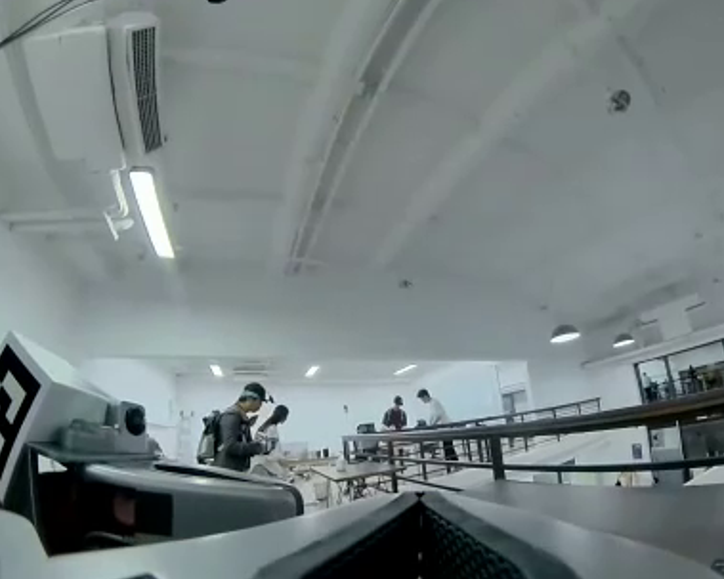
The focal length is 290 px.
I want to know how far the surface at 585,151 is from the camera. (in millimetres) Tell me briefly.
In this image, the depth of the surface at 585,151 is roughly 2551 mm.
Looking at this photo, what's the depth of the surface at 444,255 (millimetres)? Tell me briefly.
Looking through the camera, the surface at 444,255 is about 4372 mm away.
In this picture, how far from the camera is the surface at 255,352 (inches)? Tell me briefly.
The surface at 255,352 appears at a camera distance of 150.6 in.
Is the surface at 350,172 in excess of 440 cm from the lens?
No
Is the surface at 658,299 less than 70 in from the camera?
No
